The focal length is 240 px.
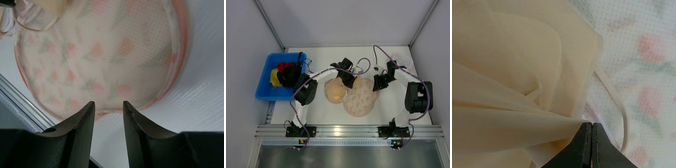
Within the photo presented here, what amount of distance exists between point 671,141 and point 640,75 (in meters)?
0.075

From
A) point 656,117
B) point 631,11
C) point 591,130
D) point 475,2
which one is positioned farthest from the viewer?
point 656,117

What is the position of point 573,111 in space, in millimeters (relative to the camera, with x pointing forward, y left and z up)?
(162, -7, -19)

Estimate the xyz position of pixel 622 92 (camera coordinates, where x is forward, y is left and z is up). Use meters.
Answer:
(0.188, -0.046, -0.007)

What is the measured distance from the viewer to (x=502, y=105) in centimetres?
16.1

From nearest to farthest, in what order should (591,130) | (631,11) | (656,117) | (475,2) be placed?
1. (591,130)
2. (475,2)
3. (631,11)
4. (656,117)

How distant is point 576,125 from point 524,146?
0.036 meters

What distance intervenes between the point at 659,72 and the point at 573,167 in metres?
0.139

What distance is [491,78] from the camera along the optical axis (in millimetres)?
163

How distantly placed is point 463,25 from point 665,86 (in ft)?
0.507

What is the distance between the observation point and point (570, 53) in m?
0.167

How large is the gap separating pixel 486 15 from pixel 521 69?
0.038m

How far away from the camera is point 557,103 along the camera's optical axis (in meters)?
0.165

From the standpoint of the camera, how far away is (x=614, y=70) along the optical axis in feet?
0.597

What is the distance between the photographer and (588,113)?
7.13 inches

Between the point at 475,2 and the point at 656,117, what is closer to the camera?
the point at 475,2

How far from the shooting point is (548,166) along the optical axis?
8.3cm

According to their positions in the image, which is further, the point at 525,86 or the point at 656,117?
the point at 656,117

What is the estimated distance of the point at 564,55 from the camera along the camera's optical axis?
0.545 feet

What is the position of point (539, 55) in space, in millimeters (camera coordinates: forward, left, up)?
(164, 16, 18)

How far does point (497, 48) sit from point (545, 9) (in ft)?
0.127

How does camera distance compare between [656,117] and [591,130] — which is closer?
[591,130]

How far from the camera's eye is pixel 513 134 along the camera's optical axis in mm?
158
